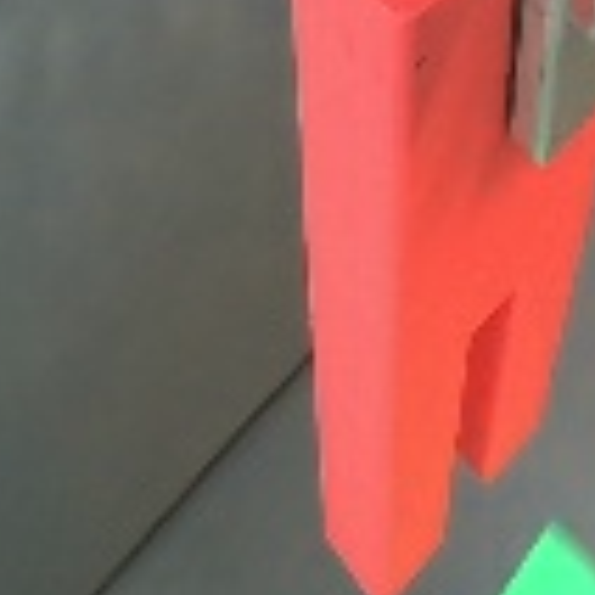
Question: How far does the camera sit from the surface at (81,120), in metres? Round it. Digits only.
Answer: 0.42

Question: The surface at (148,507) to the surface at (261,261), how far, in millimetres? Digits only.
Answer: 104

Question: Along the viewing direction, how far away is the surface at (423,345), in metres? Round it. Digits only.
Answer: 0.16

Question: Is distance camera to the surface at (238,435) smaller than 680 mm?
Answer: Yes.

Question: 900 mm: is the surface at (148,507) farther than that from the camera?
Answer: No.

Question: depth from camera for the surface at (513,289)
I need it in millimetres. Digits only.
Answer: 182

